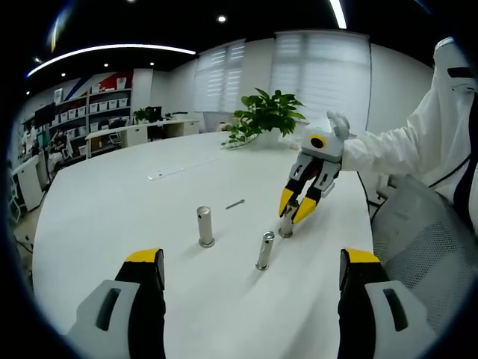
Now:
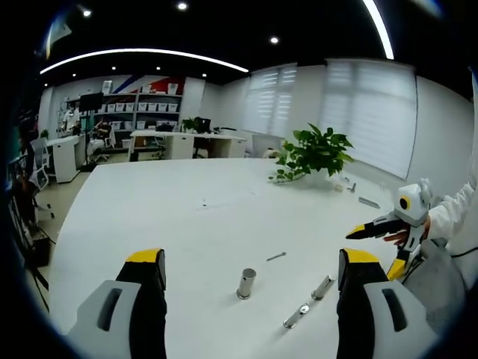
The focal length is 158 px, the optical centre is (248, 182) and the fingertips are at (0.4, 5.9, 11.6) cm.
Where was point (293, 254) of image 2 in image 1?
[251, 201]
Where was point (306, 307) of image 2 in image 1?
[271, 236]
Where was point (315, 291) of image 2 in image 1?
[281, 229]
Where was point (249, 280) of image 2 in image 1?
[205, 217]
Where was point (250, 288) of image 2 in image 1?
[211, 233]
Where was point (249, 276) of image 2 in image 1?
[203, 212]
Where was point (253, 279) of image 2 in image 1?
[209, 215]
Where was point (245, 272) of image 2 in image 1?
[199, 209]
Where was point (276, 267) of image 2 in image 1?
[236, 213]
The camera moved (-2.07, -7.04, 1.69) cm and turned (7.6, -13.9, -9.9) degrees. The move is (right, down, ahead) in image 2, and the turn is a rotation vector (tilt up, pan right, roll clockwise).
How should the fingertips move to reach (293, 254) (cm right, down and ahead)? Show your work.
Same point in image 1: (251, 201)
Lens distortion: too large to triangulate
Depth ≈ 33.8 cm
Right of the camera ≈ 10.6 cm
Down from the camera ≈ 17.1 cm
From the fingertips = (right, down, depth) - fingertips = (10.6, 17.1, 33.8) - (0.4, 5.9, 11.6) = (10.2, 11.2, 22.2) cm
Is that point where the fingertips would close? no
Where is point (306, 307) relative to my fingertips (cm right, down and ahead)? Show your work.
Same point in image 1: (271, 236)
Lens distortion: too large to triangulate
Depth ≈ 14.9 cm
Right of the camera ≈ 7.6 cm
Down from the camera ≈ 16.4 cm
From the fingertips = (right, down, depth) - fingertips = (7.6, 16.4, 14.9) - (0.4, 5.9, 11.6) = (7.2, 10.5, 3.3) cm
Is that point where the fingertips would close? no
